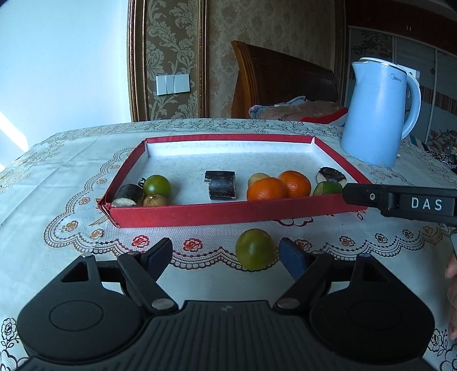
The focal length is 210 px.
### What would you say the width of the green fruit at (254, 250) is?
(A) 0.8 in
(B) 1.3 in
B

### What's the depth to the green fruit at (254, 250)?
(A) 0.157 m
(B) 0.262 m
A

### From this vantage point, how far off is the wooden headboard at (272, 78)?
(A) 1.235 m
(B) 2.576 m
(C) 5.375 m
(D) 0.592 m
A

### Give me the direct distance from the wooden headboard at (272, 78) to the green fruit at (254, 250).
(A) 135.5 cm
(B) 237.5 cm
A

